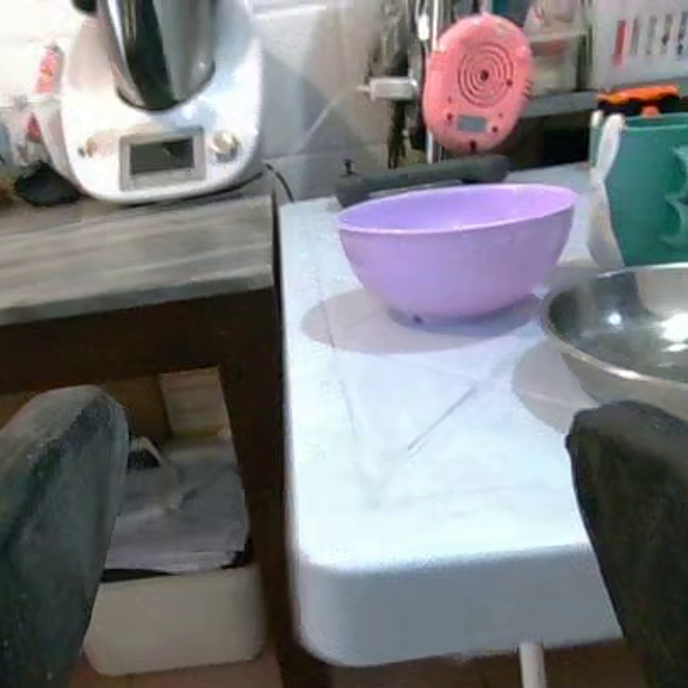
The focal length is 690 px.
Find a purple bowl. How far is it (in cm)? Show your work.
Pixel: (444, 253)
Endpoints: (349, 258), (564, 245)
Span in pixels = √((564 - 349)² + (258 - 245)²) = 215 px
Real span ≈ 12.0 cm
Distance = focal length · real span / span in pixels = 690 · 12.0 / 215 = 38.5 cm
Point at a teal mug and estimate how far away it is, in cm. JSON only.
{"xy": [666, 182], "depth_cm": 39.7}
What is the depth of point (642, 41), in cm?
85.1
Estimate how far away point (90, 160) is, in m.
0.954
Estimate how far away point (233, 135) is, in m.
0.938
